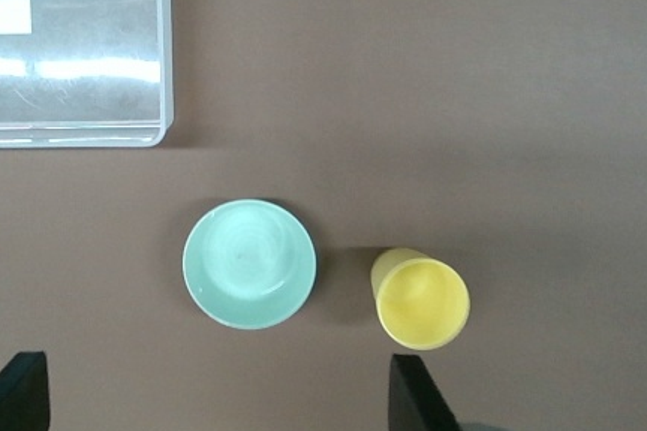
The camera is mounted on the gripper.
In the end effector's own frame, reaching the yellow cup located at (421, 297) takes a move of 0.17 m right, 0.09 m down and 0.38 m forward.
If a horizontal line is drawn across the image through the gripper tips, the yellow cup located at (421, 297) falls above it.
